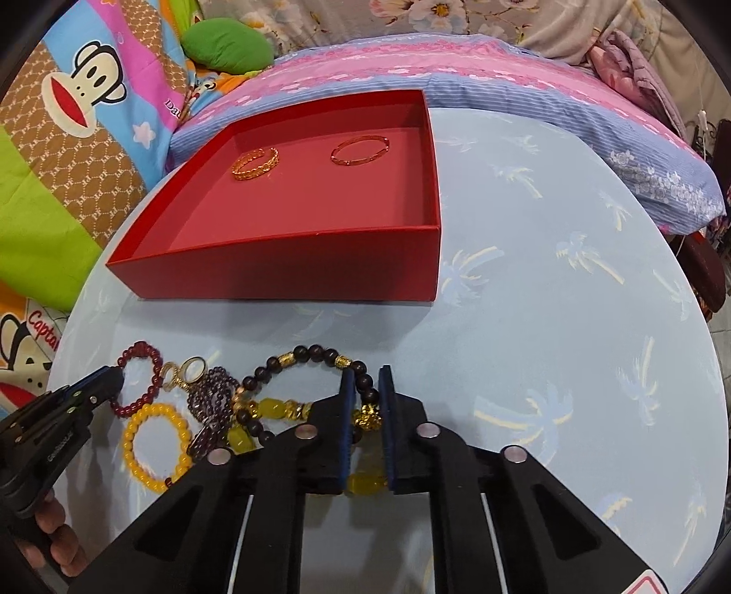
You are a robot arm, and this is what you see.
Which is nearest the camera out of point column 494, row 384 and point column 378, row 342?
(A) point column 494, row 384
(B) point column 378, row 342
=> (A) point column 494, row 384
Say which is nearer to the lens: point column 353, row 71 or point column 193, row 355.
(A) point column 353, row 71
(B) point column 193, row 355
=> (B) point column 193, row 355
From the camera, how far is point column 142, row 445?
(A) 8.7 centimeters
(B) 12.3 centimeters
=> (B) 12.3 centimeters
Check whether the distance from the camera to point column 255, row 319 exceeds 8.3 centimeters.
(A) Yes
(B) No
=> (A) Yes
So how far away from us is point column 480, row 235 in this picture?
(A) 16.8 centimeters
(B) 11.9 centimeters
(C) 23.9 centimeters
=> (A) 16.8 centimeters
